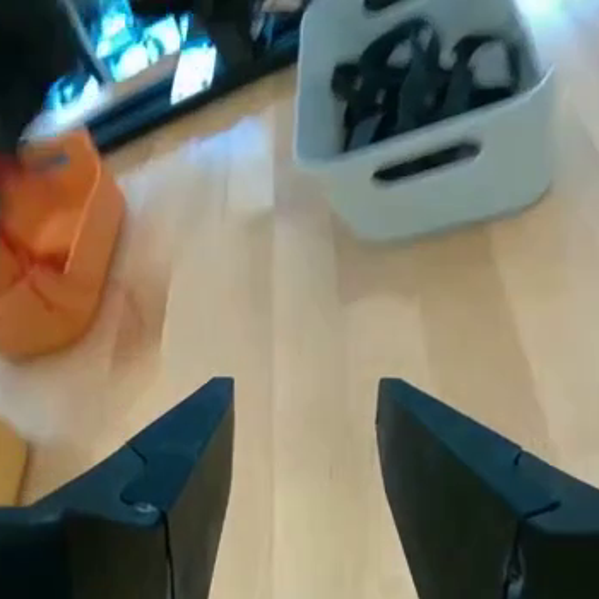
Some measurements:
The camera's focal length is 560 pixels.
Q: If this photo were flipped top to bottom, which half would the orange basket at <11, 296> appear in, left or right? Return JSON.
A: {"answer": "left"}
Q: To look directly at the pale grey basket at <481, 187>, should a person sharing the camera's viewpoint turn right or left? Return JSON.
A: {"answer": "right"}
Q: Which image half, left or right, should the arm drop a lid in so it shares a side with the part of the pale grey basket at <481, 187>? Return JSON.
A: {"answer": "right"}
